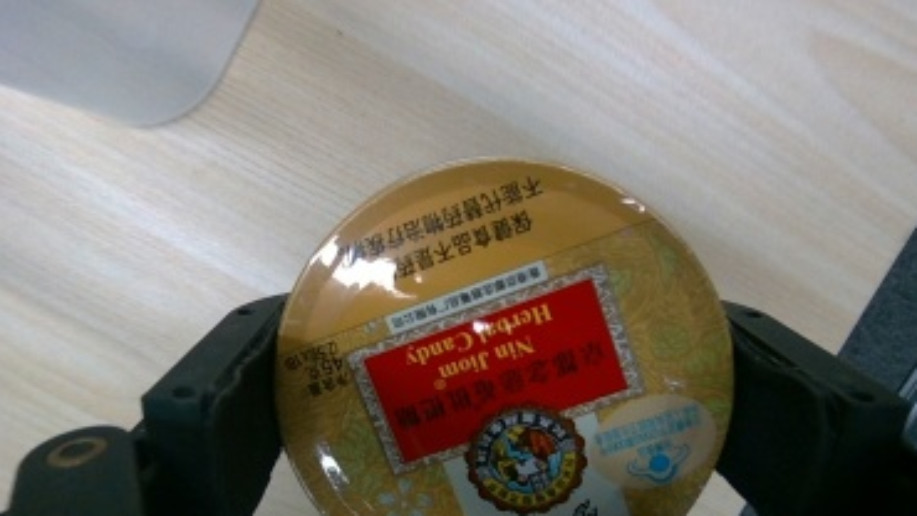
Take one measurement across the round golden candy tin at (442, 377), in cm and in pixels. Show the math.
Actual size ≈ 6.4 cm
Opposite edges: (278, 377), (729, 377)
Size in the image = 729 − 278 = 451 px
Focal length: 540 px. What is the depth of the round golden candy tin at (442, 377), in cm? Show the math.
Distance = focal length × actual size ÷ size in the image = 540 × 6.4 ÷ 451 = 7.7 cm
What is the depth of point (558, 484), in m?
0.077
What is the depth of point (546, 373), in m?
0.075
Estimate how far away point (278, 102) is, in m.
0.162
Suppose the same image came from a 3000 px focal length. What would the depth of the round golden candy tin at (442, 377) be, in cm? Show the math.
Distance = focal length × actual size ÷ size in the image = 3000 × 6.4 ÷ 451 = 42.6 cm
